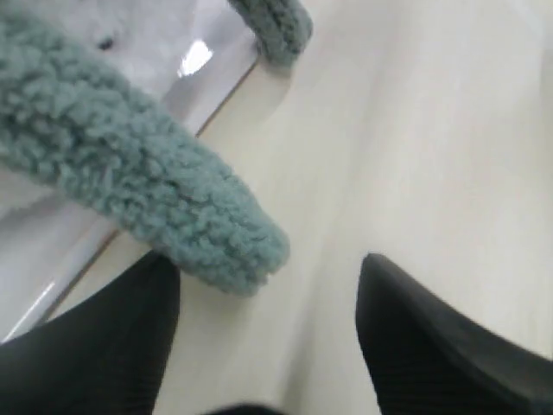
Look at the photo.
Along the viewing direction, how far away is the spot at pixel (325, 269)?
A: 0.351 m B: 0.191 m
B
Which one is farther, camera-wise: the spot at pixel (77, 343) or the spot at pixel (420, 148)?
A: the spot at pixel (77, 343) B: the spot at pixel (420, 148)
B
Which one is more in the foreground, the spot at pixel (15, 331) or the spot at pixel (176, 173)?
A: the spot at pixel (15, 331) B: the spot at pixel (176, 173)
B
